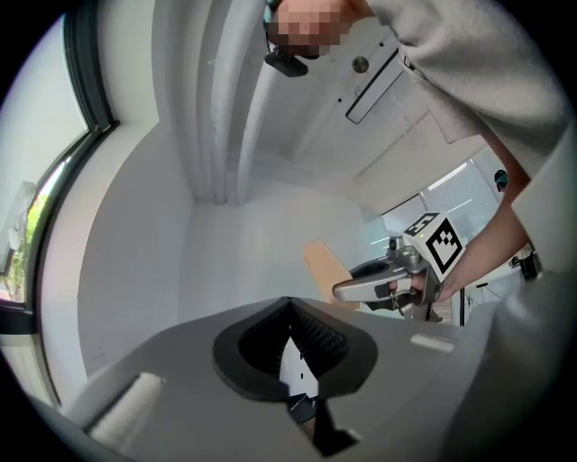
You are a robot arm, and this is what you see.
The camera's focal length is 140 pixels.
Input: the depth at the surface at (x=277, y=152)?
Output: 1.88 m
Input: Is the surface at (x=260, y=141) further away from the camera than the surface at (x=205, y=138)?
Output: yes
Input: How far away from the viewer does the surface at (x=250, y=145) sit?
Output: 0.84 m
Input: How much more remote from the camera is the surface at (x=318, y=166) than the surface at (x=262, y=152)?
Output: 0.30 m
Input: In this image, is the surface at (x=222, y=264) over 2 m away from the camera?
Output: no
